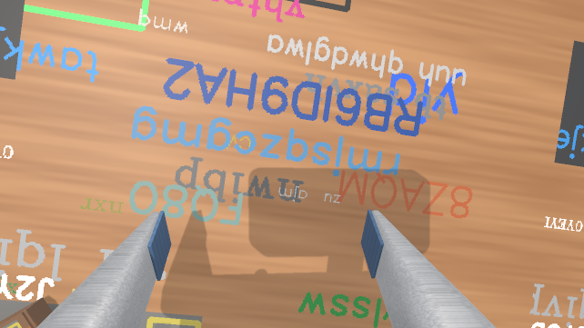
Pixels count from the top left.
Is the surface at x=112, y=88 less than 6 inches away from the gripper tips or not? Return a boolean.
true
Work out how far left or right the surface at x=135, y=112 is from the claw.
Maybe 2.0 inches left.
